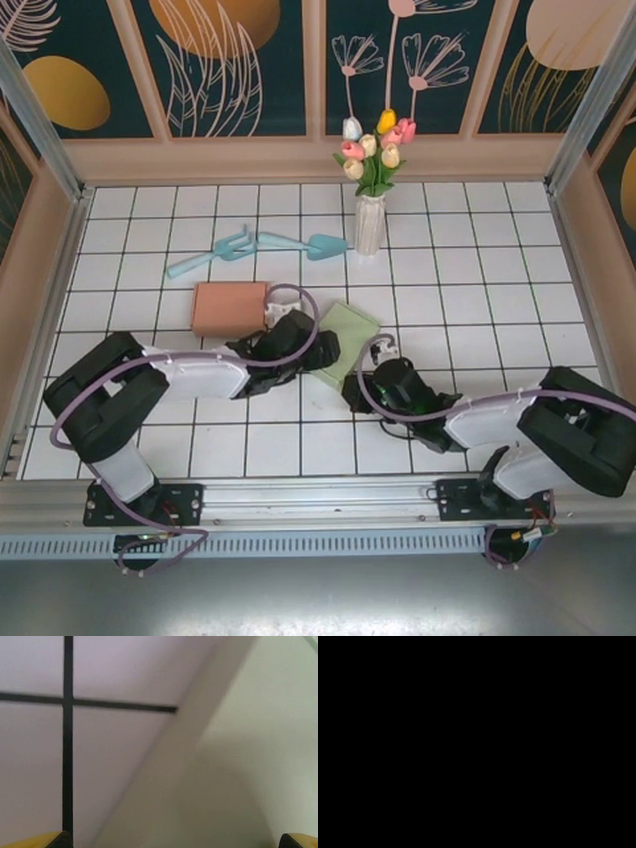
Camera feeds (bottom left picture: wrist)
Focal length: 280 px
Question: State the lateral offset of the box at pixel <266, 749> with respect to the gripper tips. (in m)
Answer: 0.036 m to the right

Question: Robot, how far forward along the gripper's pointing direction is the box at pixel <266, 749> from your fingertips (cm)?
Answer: Around 3.1 cm

